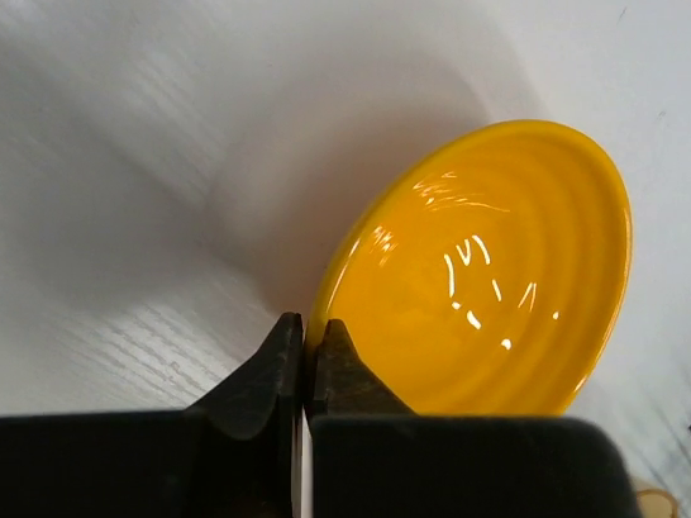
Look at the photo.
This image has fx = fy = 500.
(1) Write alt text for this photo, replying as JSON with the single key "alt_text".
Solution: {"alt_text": "Close-up of a black gripper pinching the rim of a shiny yellow bowl over a whitish surface"}
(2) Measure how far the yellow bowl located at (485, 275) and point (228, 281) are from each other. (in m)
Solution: 0.094 m.
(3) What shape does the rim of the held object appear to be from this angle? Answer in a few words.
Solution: A tilted oval
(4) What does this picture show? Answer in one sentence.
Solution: A black gripper is holding a glossy yellow bowl by its rim above a pale surface.
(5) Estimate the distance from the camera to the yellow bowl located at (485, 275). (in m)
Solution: 0.185 m.
